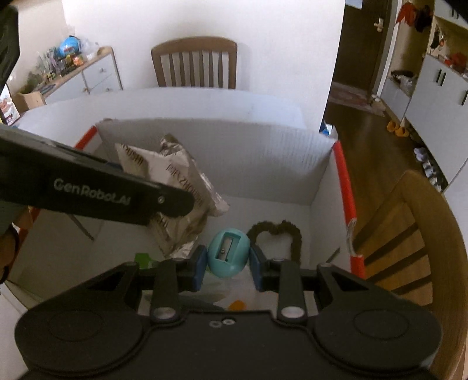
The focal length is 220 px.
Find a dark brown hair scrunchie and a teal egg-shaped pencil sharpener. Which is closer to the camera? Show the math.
Dark brown hair scrunchie: pixel (277, 231), depth: about 23.4 cm
Teal egg-shaped pencil sharpener: pixel (228, 253), depth: about 12.9 cm
Depths: 12.9 < 23.4
Closer to the camera: teal egg-shaped pencil sharpener
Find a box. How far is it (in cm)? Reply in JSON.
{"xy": [263, 164], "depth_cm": 23.1}
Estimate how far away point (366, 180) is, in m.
1.32
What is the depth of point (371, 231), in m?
0.42
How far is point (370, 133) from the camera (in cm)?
168.7
